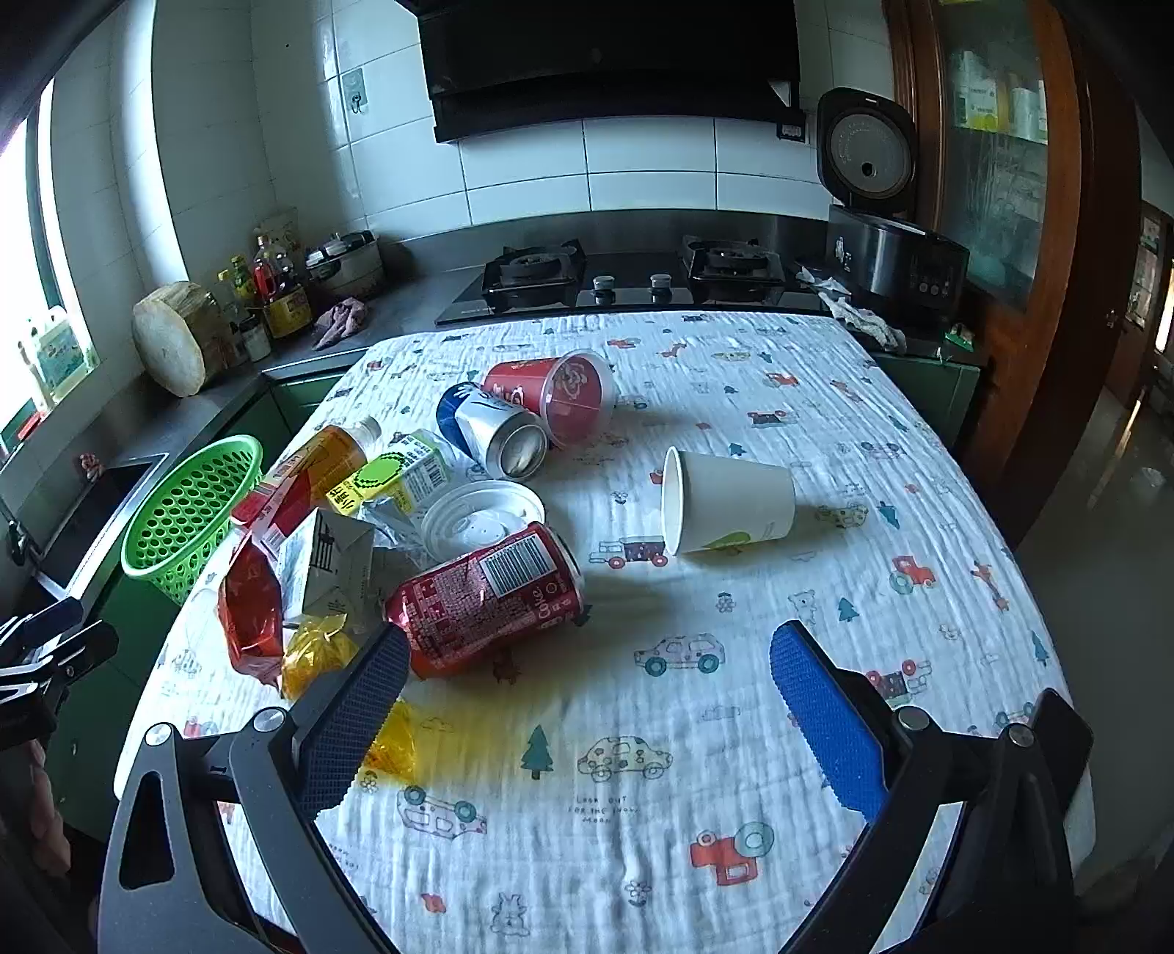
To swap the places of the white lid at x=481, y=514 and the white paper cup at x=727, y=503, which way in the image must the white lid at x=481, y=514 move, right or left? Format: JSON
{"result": "right"}
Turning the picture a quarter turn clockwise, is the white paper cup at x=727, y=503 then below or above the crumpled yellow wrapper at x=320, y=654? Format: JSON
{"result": "below"}
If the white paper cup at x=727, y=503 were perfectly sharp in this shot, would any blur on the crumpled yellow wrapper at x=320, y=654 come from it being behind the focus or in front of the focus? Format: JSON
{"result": "in front of the focus"}
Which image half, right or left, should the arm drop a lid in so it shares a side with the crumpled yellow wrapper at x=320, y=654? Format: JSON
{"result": "left"}
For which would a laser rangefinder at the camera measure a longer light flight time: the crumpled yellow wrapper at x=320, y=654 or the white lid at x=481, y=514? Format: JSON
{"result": "the white lid"}
